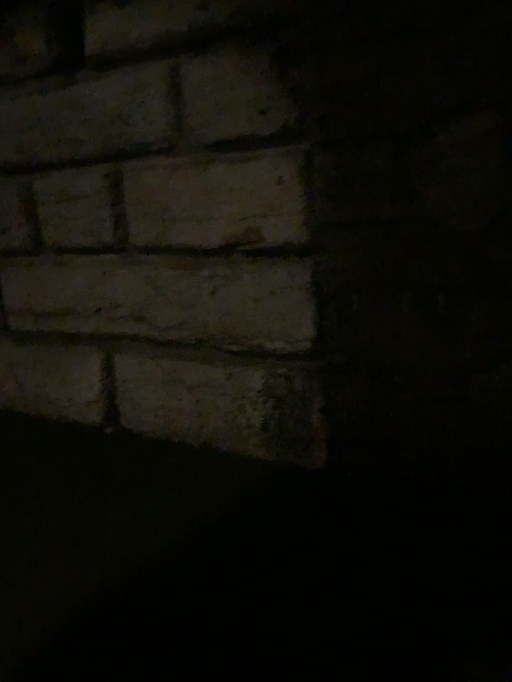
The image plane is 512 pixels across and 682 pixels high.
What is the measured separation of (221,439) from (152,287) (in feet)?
2.71

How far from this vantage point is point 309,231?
2.32 metres

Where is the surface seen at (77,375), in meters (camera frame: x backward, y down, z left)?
(-3.22, 0.24, 1.01)

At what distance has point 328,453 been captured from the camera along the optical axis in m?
2.59

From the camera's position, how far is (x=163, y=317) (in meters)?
2.84

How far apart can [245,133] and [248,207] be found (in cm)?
31

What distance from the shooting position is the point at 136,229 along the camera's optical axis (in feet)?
9.09

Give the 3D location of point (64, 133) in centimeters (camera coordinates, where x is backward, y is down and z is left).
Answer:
(-285, -101, 96)

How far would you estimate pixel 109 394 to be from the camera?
3.13 m

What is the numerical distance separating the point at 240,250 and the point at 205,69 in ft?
2.52

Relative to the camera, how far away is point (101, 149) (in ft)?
9.11

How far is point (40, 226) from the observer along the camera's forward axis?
3105 millimetres

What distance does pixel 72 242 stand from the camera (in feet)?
9.84

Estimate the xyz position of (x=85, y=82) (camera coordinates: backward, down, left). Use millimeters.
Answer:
(-2754, -1219, 823)

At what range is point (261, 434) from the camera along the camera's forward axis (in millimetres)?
2680
